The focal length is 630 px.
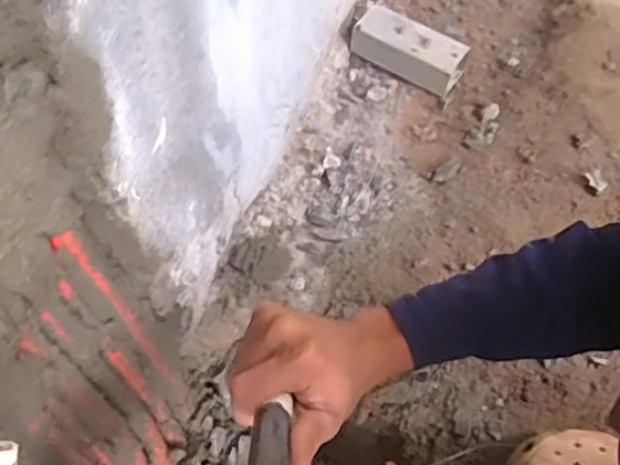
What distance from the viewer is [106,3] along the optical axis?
419 millimetres

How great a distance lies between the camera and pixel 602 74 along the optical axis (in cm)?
95.6

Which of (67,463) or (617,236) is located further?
(67,463)

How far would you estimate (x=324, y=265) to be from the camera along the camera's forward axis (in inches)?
33.10

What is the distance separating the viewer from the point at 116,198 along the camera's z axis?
0.511m

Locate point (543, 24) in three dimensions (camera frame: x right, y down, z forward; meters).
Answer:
(0.384, -0.337, 1.073)

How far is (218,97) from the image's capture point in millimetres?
638

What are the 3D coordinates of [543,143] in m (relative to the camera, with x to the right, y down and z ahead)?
(0.332, -0.124, 0.915)

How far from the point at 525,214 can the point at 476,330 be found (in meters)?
0.446

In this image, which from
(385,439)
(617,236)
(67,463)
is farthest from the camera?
(385,439)

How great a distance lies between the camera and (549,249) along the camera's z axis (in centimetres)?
44.9

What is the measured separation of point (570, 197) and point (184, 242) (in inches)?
20.09

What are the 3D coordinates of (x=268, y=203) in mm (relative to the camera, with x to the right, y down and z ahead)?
(-58, -36, 884)

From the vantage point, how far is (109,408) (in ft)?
2.115

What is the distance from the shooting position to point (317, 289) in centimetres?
81.7

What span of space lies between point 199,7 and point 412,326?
319 mm

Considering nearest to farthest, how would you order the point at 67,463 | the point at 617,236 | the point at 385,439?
the point at 617,236, the point at 67,463, the point at 385,439

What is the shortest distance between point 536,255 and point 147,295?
1.246ft

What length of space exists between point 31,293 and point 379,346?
10.24 inches

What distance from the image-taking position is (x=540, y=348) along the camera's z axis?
451 mm

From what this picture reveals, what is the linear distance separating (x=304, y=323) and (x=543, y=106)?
0.701 m

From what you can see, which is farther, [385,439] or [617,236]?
[385,439]

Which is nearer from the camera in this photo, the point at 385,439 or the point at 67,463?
the point at 67,463
